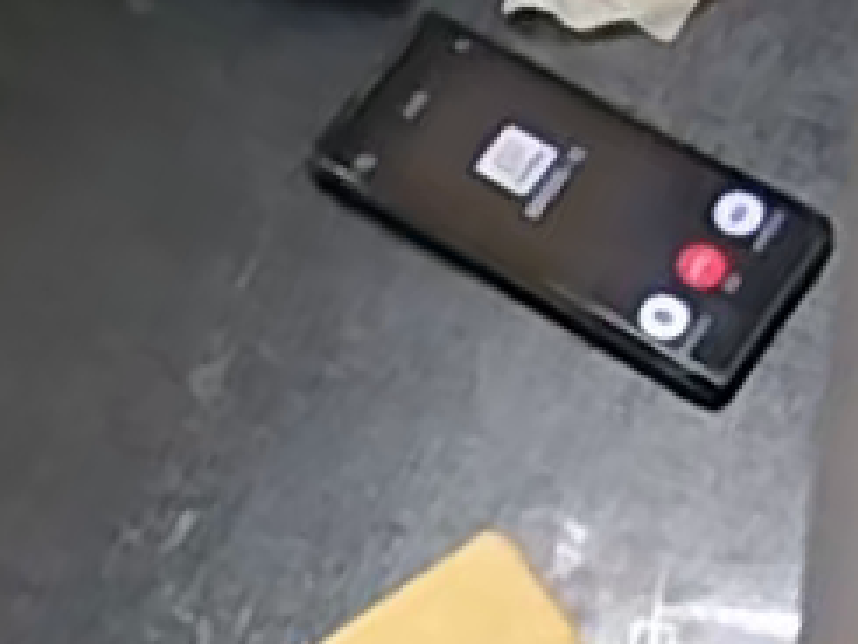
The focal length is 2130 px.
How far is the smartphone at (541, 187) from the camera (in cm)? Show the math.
Edges: (364, 87), (782, 328)
Physical span across the line of sight ~ 16.1 cm
Apparent span = sqrt((782 - 364)**2 + (328 - 87)**2) = 482 px
Depth = focal length * physical span / apparent span = 2130 * 16.1 / 482 = 71.1 cm
